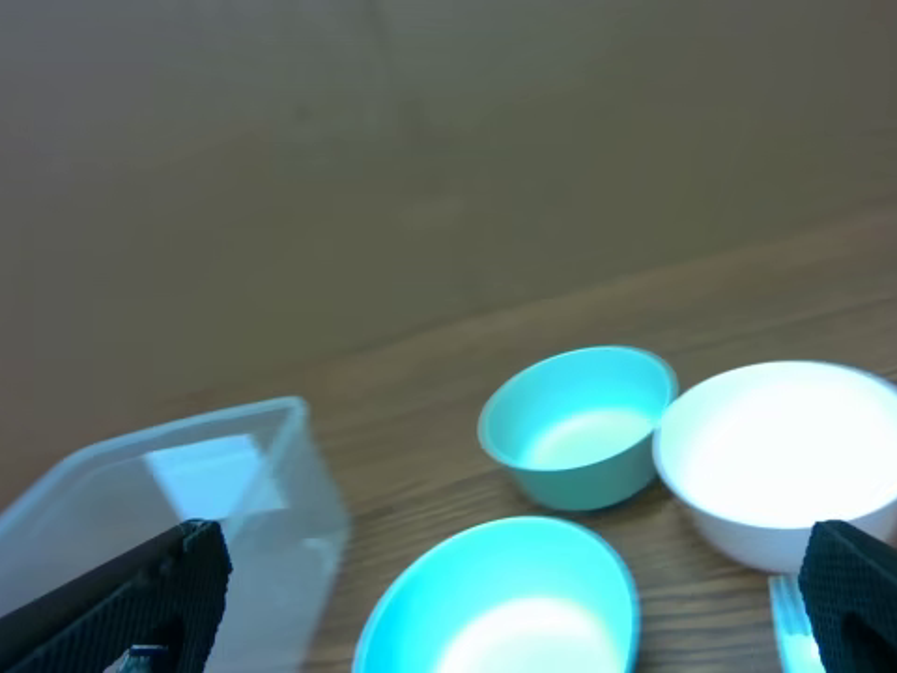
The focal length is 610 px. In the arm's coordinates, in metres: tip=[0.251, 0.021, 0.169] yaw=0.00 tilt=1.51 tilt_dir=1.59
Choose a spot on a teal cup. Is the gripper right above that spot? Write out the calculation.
Teal cup: pixel (572, 414)
Where the gripper would land: below the image
Offset right in the image ≈ -0.013 m
Offset up in the image ≈ 0.284 m
Image right, in the arm's axes = (cos(yaw), sin(yaw)) = (cos(0.00), sin(0.00)) = (1.000, 0.000)
Image up, in the arm's axes = (-sin(yaw), cos(yaw)) = (0.000, 1.000)
Move = offset right · image right + offset up · image up = -0.013 · (1.000, 0.000) + 0.284 · (0.000, 1.000) = (-0.013, 0.284) m
Target = tip + move = (0.251, 0.021) + (-0.013, 0.284) = (0.238, 0.305) m
Length of the move = √((-0.013)² + 0.284²) = 0.284 m
Lined up (within 0.02 m)? 0.284 ≥ 0.02, so no
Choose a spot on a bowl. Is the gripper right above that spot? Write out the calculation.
Bowl: pixel (793, 442)
Where the gripper would land: below the image
Offset right in the image ≈ 0.104 m
Offset up in the image ≈ 0.193 m
Image right, in the arm's axes = (cos(yaw), sin(yaw)) = (cos(0.00), sin(0.00)) = (1.000, 0.000)
Image up, in the arm's axes = (-sin(yaw), cos(yaw)) = (0.000, 1.000)
Move = offset right · image right + offset up · image up = 0.104 · (1.000, 0.000) + 0.193 · (0.000, 1.000) = (0.104, 0.193) m
Target = tip + move = (0.251, 0.021) + (0.104, 0.193) = (0.355, 0.214) m
Length of the move = √(0.104² + 0.193²) = 0.219 m
Lined up (within 0.02 m)? 0.219 ≥ 0.02, so no
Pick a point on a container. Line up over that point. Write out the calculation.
Container: pixel (223, 466)
Where the gripper would land: below the image
Offset right in the image ≈ -0.239 m
Offset up in the image ≈ 0.241 m
Image right, in the arm's axes = (cos(yaw), sin(yaw)) = (cos(0.00), sin(0.00)) = (1.000, 0.000)
Image up, in the arm's axes = (-sin(yaw), cos(yaw)) = (0.000, 1.000)
Move = offset right · image right + offset up · image up = -0.239 · (1.000, 0.000) + 0.241 · (0.000, 1.000) = (-0.239, 0.241) m
Target = tip + move = (0.251, 0.021) + (-0.239, 0.241) = (0.012, 0.262) m
Length of the move = √((-0.239)² + 0.241²) = 0.339 m
Lined up to begin with (within 0.02 m)? 0.339 ≥ 0.02, so no
